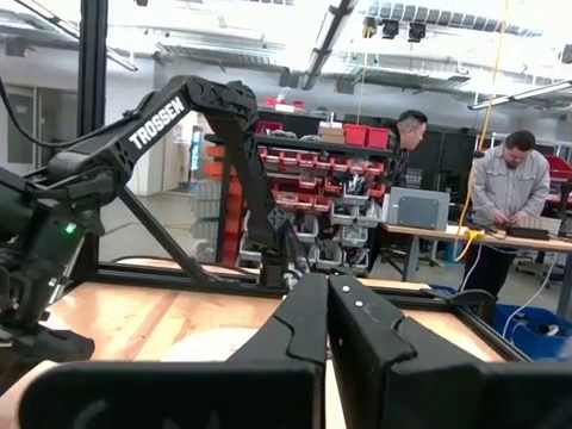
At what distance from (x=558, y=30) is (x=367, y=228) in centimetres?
324.3

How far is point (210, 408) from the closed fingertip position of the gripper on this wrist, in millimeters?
77

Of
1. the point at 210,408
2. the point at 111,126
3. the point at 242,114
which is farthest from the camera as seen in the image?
the point at 242,114

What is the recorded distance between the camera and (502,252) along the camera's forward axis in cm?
246.0

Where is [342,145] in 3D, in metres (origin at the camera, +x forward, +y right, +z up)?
(2.395, 0.354, 0.428)

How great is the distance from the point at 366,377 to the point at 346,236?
94.94 inches

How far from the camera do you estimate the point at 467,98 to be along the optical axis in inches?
189.48

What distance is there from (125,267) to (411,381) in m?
0.793

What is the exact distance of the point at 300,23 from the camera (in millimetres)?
4138

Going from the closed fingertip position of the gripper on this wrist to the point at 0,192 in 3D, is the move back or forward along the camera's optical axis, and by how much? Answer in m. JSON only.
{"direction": "forward", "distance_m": 0.235}

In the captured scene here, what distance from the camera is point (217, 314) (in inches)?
24.97

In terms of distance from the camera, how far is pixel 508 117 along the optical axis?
4968 millimetres

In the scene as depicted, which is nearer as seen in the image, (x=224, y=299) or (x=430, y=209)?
(x=224, y=299)

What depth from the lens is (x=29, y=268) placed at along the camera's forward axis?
1.163 ft

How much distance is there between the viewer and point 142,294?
679 mm

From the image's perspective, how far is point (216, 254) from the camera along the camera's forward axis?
9.651 ft

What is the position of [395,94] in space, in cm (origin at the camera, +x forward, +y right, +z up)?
(482.9, 138.1, 151.5)

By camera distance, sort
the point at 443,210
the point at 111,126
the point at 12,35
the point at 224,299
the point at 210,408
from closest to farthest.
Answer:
1. the point at 210,408
2. the point at 111,126
3. the point at 224,299
4. the point at 443,210
5. the point at 12,35

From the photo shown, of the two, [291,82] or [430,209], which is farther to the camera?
[291,82]

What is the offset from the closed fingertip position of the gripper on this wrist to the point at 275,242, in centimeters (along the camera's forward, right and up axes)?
(61.4, -3.0, -3.4)

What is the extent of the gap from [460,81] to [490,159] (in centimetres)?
272.9

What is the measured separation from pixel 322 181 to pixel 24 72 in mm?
4088

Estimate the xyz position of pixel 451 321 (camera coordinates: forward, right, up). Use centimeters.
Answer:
(72.3, 31.5, -20.4)

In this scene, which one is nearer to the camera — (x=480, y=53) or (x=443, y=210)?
(x=443, y=210)

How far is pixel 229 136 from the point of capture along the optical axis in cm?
62.1

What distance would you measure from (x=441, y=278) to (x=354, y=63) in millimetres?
2807

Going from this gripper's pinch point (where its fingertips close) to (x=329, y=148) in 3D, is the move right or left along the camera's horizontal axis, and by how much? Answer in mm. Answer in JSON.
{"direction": "right", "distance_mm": 261}
